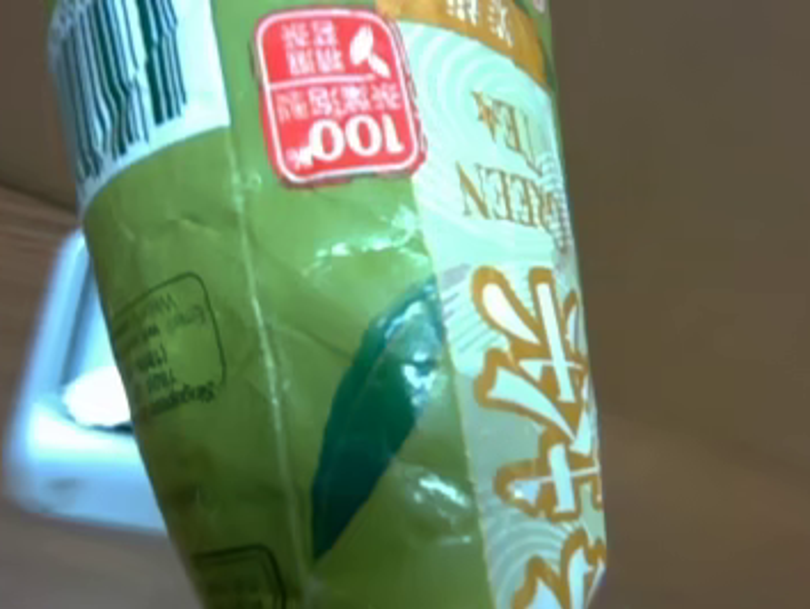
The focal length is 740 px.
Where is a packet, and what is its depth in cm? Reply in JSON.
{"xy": [316, 161], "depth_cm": 7.0}
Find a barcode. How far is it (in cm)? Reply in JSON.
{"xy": [133, 46], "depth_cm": 7.2}
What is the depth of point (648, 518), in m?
0.442
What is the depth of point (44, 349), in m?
0.309
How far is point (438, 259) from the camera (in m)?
0.071
